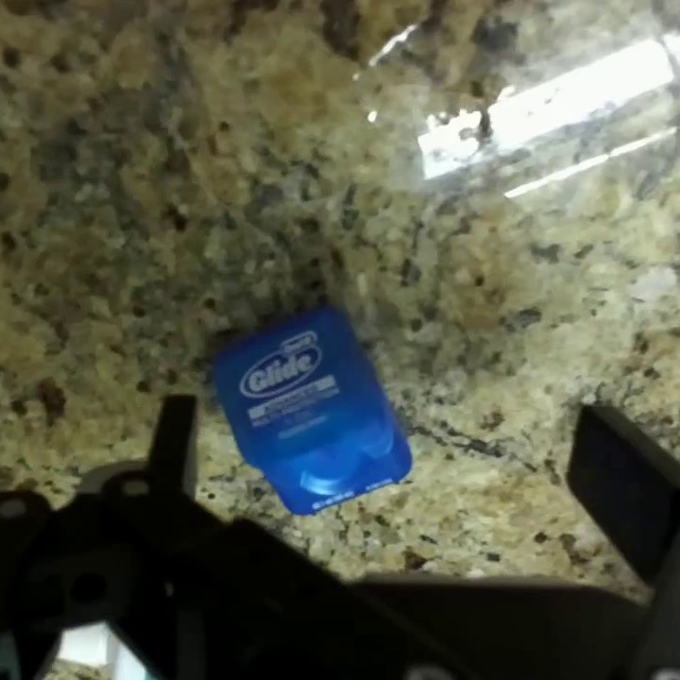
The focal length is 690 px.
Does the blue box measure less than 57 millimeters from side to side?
Yes
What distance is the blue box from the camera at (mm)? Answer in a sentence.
It's roughly 180 millimeters from the lens.
